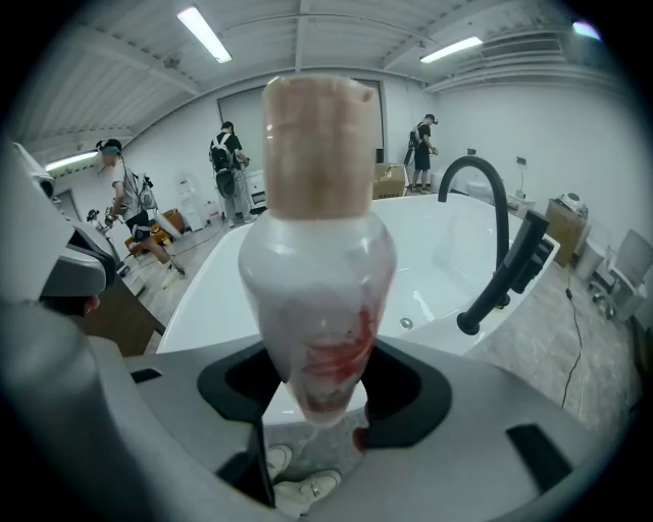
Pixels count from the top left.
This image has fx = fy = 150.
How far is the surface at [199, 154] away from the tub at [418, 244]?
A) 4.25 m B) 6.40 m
A
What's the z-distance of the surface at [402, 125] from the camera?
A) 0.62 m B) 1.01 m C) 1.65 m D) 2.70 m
D
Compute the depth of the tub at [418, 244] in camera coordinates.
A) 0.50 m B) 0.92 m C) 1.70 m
B
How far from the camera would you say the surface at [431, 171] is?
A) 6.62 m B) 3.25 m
B
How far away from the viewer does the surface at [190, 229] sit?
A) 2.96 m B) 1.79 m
A
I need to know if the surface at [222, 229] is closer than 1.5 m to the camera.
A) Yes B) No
B
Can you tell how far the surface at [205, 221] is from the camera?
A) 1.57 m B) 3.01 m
B
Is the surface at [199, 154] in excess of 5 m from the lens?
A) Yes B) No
B
